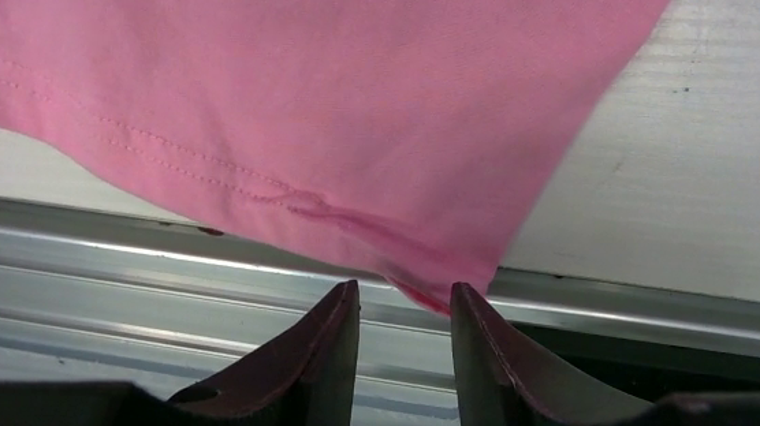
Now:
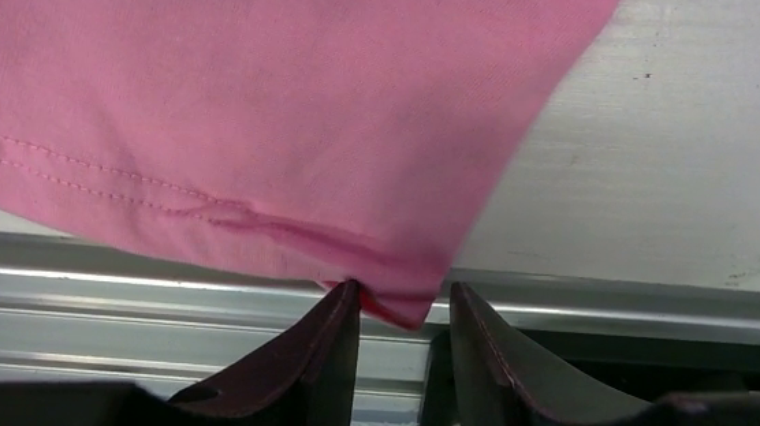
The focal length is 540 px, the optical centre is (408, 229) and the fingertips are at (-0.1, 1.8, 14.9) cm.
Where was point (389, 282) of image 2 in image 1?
[441, 276]
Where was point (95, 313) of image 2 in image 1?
[180, 290]
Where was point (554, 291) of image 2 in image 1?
[597, 295]
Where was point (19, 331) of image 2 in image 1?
[116, 303]
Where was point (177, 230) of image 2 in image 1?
[260, 214]
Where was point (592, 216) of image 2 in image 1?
[635, 222]
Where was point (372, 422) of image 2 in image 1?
[422, 416]
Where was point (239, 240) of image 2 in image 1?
[312, 228]
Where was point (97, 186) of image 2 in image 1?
[200, 172]
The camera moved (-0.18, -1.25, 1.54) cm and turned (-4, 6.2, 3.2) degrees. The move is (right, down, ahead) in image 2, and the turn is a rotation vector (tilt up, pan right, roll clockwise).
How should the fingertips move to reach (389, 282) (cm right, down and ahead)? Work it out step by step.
In image 1: (441, 276)
Lens distortion: small
Without the rotation = (441, 276) rotated by (4, -6.2, -3.2) degrees = (384, 238)
Disparity in y = 238 - 282 = -44 px
Pixels from centre = 238 - 229 = 9 px
Depth = (focal length × move down - pixels from centre × move ahead) / disparity = (540 × (-1.25) - 9 × 1.54) / (-44) = (-675 - 13.86) / (-44) = -688.86 / (-44) = 15.7 cm
Right of the camera = (x - centre x) × depth / focal length = (389 - 408) × 15.7 / 540 = -0.6 cm
Down from the camera = (y - centre y) × depth / focal length = (282 - 229) × 15.7 / 540 = 1.5 cm
From the fingertips = (right, down, depth) - fingertips = (-0.6, 1.5, 15.7) - (-0.1, 1.8, 14.9) = (-0.5, -0.3, 0.8) cm
Would the fingertips close on that exact spot? maybe
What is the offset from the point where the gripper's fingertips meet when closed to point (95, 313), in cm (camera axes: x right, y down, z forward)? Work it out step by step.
In image 1: (180, 290)
Lens distortion: small
Without the rotation = (180, 290) rotated by (4, -6.2, -3.2) degrees = (112, 269)
Disparity in y = 269 - 313 = -44 px
Pixels from centre = 269 - 229 = 40 px
Depth = (focal length × move down - pixels from centre × move ahead) / disparity = (540 × (-1.25) - 40 × 1.54) / (-44) = (-675 - 61.6) / (-44) = -736.6 / (-44) = 16.7 cm
Right of the camera ≈ -9.8 cm
Down from the camera ≈ 2.6 cm
From the fingertips = (right, down, depth) - fingertips = (-9.8, 2.6, 16.7) - (-0.1, 1.8, 14.9) = (-9.7, 0.8, 1.8) cm
Would the fingertips close on that exact spot? no
